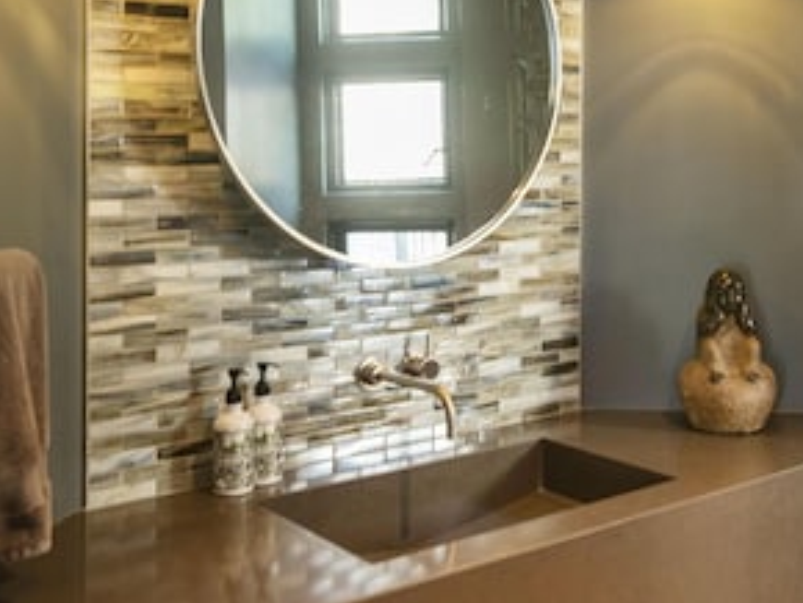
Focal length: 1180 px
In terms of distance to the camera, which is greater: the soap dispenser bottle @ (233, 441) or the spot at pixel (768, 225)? the spot at pixel (768, 225)
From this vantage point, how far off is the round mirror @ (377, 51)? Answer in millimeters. about 1835 mm
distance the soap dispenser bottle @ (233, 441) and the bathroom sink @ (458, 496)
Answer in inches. about 15.2 in
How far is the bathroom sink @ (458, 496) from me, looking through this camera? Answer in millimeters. about 1874 mm
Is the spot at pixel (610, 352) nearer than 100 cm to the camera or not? no
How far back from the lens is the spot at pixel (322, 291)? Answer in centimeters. about 181.9 cm
